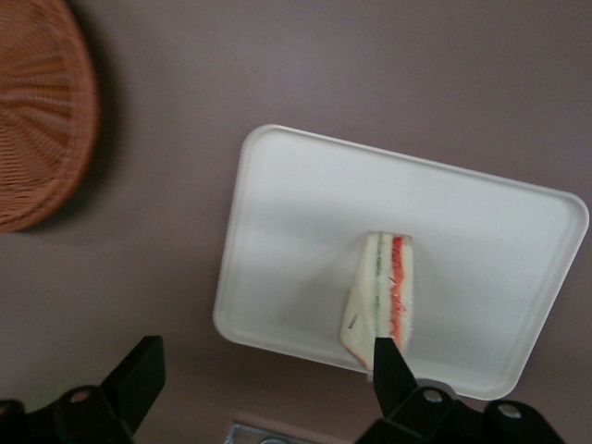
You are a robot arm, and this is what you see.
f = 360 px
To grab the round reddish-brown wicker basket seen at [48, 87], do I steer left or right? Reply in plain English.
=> Aligning the TCP with the round reddish-brown wicker basket seen at [48, 87] requires a shift to the left.
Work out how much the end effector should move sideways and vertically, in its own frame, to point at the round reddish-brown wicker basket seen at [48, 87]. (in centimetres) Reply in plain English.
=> Aligning the claw with the round reddish-brown wicker basket seen at [48, 87] in the tool frame takes 25.0 cm to the left and 16.2 cm up.
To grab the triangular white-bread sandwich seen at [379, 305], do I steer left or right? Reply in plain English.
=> Aligning the TCP with the triangular white-bread sandwich seen at [379, 305] requires a shift to the right.
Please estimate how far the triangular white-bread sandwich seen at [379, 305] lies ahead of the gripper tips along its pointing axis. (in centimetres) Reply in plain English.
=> The fingertips would draw even with the triangular white-bread sandwich seen at [379, 305] after a forward move of 19.5 cm.
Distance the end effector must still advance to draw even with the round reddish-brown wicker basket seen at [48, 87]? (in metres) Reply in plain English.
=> The fingertips would draw even with the round reddish-brown wicker basket seen at [48, 87] after a forward move of 0.244 m.
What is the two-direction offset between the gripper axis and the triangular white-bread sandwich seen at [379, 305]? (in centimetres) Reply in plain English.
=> Aligning the claw with the triangular white-bread sandwich seen at [379, 305] in the tool frame takes 9.6 cm to the right and 6.2 cm down.
